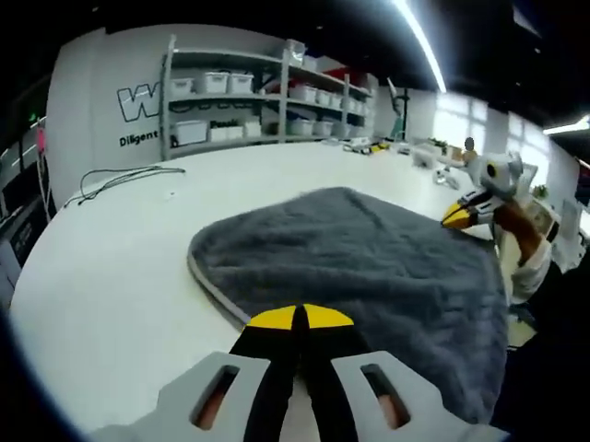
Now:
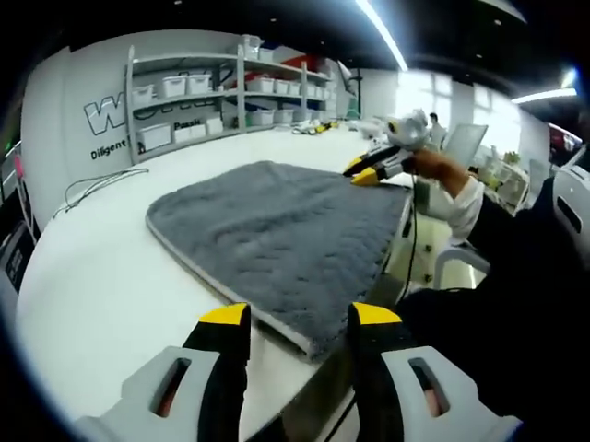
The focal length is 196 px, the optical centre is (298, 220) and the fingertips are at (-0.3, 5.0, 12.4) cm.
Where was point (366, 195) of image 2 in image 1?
[472, 253]
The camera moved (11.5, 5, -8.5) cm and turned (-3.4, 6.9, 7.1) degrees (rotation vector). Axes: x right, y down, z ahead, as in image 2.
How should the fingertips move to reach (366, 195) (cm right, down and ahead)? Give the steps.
Same point in image 1: (472, 253)
Lens distortion: too large to triangulate
Depth: about 30.8 cm
Right of the camera: about 11.2 cm
Down from the camera: about -4.2 cm
From the fingertips = (right, down, depth) - fingertips = (11.2, -4.2, 30.8) - (-0.3, 5.0, 12.4) = (11.5, -9.2, 18.4) cm
Between the fingers? no
